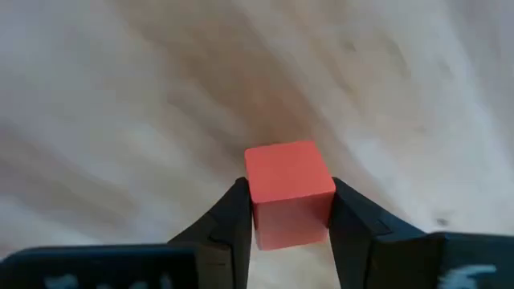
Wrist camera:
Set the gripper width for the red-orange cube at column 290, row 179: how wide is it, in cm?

~2.8 centimetres.

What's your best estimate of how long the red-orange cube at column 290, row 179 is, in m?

~0.040 metres.

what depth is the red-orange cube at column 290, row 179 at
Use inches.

~3.7 inches.

